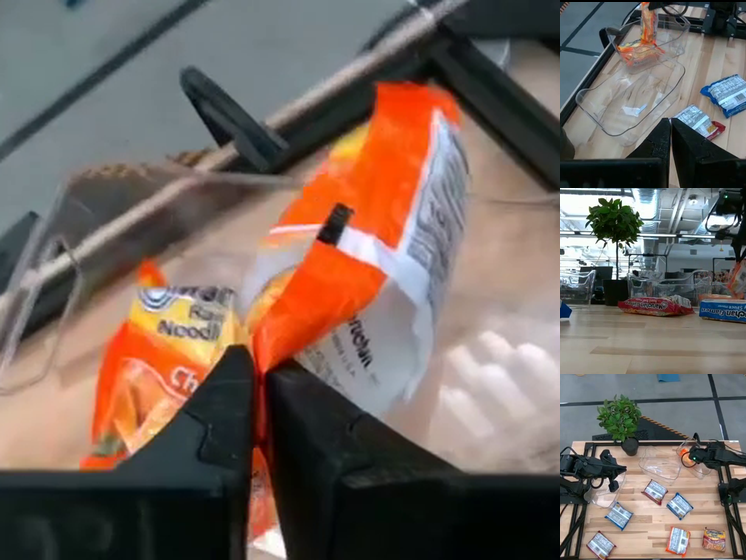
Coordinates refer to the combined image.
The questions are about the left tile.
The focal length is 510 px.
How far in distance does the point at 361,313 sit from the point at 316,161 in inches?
8.11

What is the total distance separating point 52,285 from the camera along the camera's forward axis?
34.0 centimetres

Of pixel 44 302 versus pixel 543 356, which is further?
pixel 44 302

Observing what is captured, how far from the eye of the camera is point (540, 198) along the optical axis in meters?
0.265

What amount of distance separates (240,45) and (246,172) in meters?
1.489

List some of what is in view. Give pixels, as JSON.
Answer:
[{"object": "orange noodle packet", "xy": [375, 218]}]

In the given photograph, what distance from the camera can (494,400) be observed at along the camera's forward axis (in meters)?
0.225

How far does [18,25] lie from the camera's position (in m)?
1.710

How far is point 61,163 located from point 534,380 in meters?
1.477

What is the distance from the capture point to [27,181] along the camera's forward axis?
1422 millimetres

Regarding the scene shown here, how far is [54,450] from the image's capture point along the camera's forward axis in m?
0.301

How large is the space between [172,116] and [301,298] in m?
1.476

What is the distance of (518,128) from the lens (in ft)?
0.907

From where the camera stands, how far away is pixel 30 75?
159.2 centimetres

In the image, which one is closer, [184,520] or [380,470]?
[184,520]

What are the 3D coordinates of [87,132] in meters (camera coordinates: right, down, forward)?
(-0.589, -0.451, 1.481)

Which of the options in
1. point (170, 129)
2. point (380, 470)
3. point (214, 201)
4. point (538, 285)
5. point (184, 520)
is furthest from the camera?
point (170, 129)

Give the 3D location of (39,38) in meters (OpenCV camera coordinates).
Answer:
(-0.834, -0.842, 1.652)
